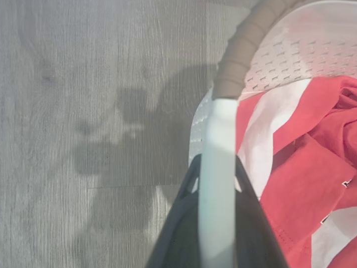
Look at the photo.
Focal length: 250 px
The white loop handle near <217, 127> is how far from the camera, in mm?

Looks like 80 millimetres.

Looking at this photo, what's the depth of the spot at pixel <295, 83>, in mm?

Maybe 191 millimetres.

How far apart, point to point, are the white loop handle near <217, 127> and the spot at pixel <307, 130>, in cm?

They're about 13.5 centimetres apart.

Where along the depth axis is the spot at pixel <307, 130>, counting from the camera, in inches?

The spot at pixel <307, 130> sits about 7.1 inches away.

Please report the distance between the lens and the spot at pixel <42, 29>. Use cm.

Close to 40.4 centimetres.

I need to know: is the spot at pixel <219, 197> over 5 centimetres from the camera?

Yes.

